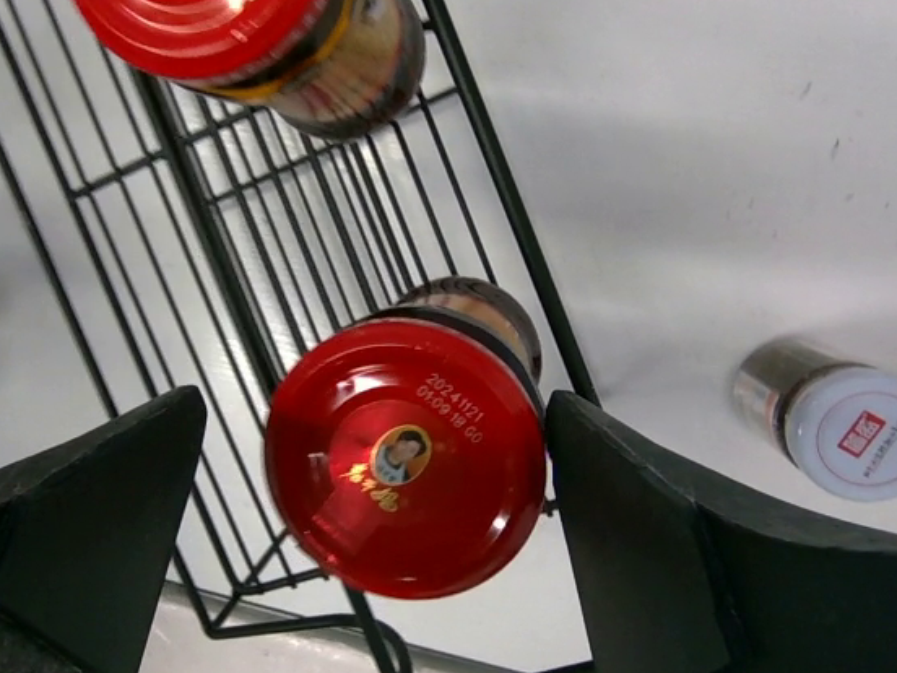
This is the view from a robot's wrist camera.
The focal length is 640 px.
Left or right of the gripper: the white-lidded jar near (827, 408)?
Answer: right
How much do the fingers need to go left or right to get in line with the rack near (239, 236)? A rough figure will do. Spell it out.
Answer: left: ten centimetres
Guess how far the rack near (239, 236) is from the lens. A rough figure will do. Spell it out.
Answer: forty-three centimetres
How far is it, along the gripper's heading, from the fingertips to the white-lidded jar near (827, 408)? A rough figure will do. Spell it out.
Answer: eight centimetres
